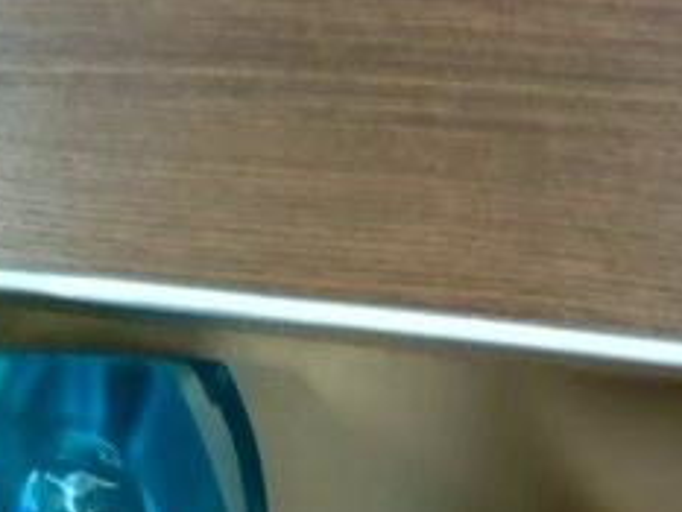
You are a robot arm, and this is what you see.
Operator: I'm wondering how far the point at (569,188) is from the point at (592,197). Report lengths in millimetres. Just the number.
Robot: 6
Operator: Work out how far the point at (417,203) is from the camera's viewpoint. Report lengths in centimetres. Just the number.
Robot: 22.4
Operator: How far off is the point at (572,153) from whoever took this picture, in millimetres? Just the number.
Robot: 228
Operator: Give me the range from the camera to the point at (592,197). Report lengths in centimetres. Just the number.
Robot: 22.8
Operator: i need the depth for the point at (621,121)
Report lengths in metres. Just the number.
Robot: 0.230
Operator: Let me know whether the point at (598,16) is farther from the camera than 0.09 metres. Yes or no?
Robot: Yes.
